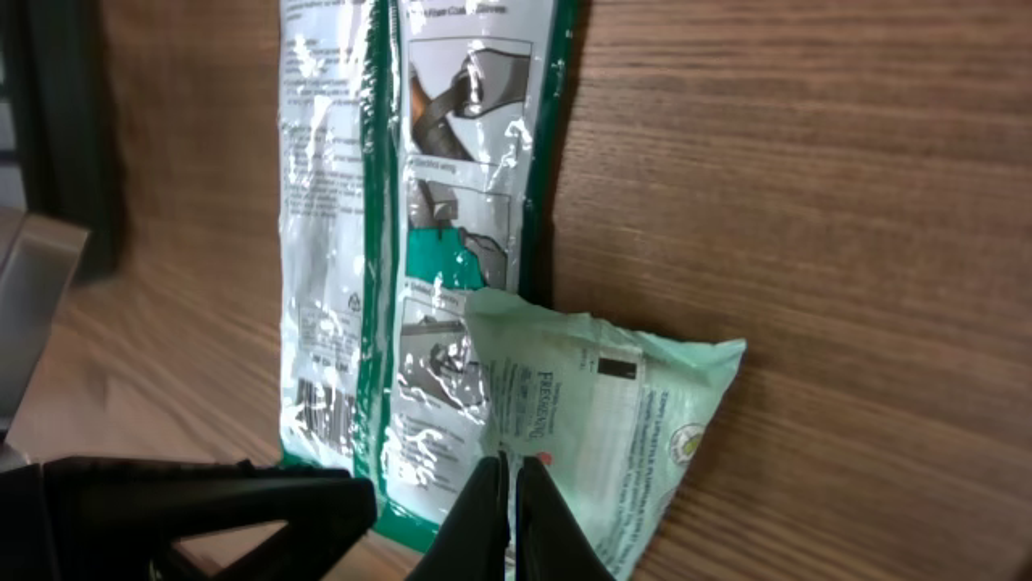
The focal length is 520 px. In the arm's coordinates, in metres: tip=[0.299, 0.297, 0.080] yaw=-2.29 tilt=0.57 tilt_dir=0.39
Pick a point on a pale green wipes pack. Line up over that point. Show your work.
Pale green wipes pack: at (607, 392)
Going straight down, the gripper lands at: (610, 389)
Error right in the image ≈ -0.002 m
Error up in the image ≈ -0.001 m
Image right, in the arm's axes = (cos(yaw), sin(yaw)) = (cos(-2.29), sin(-2.29)) = (-0.659, -0.752)
Image up, in the arm's axes = (-sin(yaw), cos(yaw)) = (0.752, -0.659)
Move = error right * image right + error up * image up = -0.002 * (-0.659, -0.752) + (-0.001) * (0.752, -0.659) = (0.001, 0.002) m
Target = tip + move = (0.299, 0.297) + (0.001, 0.002) = (0.300, 0.299) m
Distance to move = sqrt(0.001^2 + 0.002^2) = 0.002 m
Lined up already (within 0.02 m)? 0.002 < 0.02, so yes
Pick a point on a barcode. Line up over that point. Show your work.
Barcode: at (328, 405)
Going straight down, the gripper lands at: (610, 389)
Error right in the image ≈ -0.140 m
Error up in the image ≈ -0.045 m
Image right, in the arm's axes = (cos(yaw), sin(yaw)) = (cos(-2.29), sin(-2.29)) = (-0.659, -0.752)
Image up, in the arm's axes = (-sin(yaw), cos(yaw)) = (0.752, -0.659)
Move = error right * image right + error up * image up = -0.140 * (-0.659, -0.752) + (-0.045) * (0.752, -0.659) = (0.058, 0.135) m
Target = tip + move = (0.299, 0.297) + (0.058, 0.135) = (0.357, 0.432) m
Distance to move = sqrt(0.058^2 + 0.135^2) = 0.147 m
Lined up already (within 0.02 m)? 0.147 >= 0.02, so no
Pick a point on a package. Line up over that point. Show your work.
Package: at (468, 97)
Going straight down, the gripper lands at: (610, 389)
Error right in the image ≈ -0.061 m
Error up in the image ≈ 0.082 m
Image right, in the arm's axes = (cos(yaw), sin(yaw)) = (cos(-2.29), sin(-2.29)) = (-0.659, -0.752)
Image up, in the arm's axes = (-sin(yaw), cos(yaw)) = (0.752, -0.659)
Move = error right * image right + error up * image up = -0.061 * (-0.659, -0.752) + 0.082 * (0.752, -0.659) = (0.102, -0.008) m
Target = tip + move = (0.299, 0.297) + (0.102, -0.008) = (0.401, 0.289) m
Distance to move = sqrt(0.102^2 + (-0.008)^2) = 0.102 m
Lined up already (within 0.02 m)? 0.102 >= 0.02, so no
